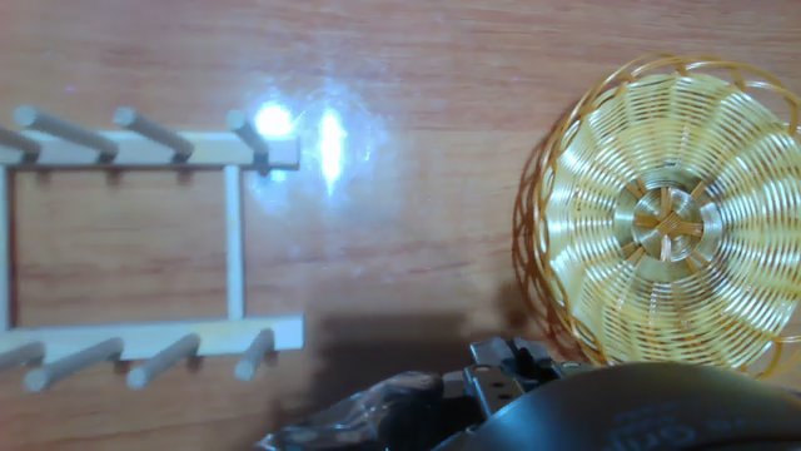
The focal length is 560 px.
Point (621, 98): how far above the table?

2.8 cm

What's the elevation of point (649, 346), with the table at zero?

1.9 cm

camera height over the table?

36.6 cm

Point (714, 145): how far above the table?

1.6 cm

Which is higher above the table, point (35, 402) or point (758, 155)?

point (758, 155)

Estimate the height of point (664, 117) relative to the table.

1.8 cm

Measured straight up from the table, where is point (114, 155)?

1.6 cm

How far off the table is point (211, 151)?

1.7 cm

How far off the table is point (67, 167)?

0.0 cm

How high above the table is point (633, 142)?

1.6 cm

